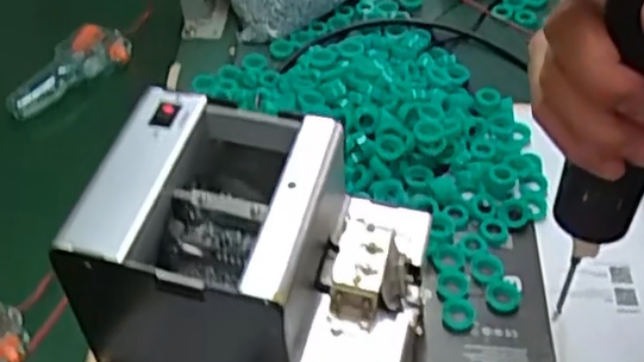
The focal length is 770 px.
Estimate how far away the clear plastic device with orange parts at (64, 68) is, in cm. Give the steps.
Edge pixels: (5, 104), (125, 35)
Physical size: about 12.7 cm
Apparent size = sqrt((125 - 5)^2 + (104 - 35)^2) = 138 px
Distance = focal length * physical size / apparent size = 770 * 12.7 / 138 = 70.9 cm
